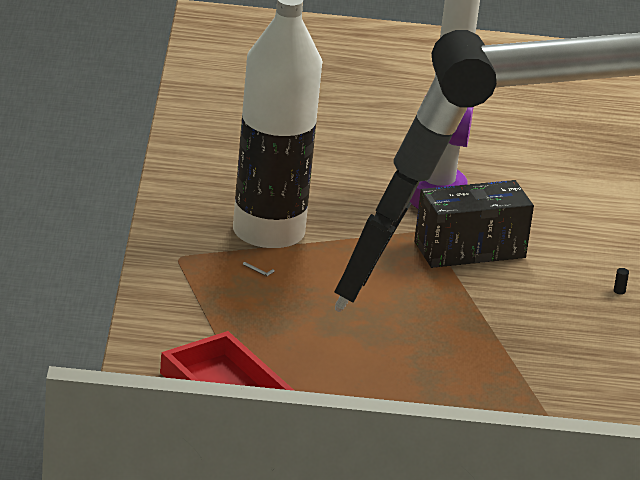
Camera-to-cap at pixel <621, 281> range? (Unit: m) Digits only.
Answer:
3.26
Tell me how far into the scene the bottle at pixel <277, 132> sits, measured from the camera. (Unit: m) Digits only.
Answer:
3.20
Give the range difference of the spot at <373, 79> relative to the spot at <306, 314>. (Unit: m) Digits only.
Answer:
0.50
If I'm looking through this camera, how far away is the spot at <523, 248>? (Unit: m) Digits only.
Answer:
3.31
How far is the cap at pixel <621, 281> from the bottle at pixel <277, 132>? (Unit: m) Digits only.
Answer:
0.45
At what distance from the camera does the box at pixel <473, 223> appear? (Unit: m) Digits only.
Answer:
3.26
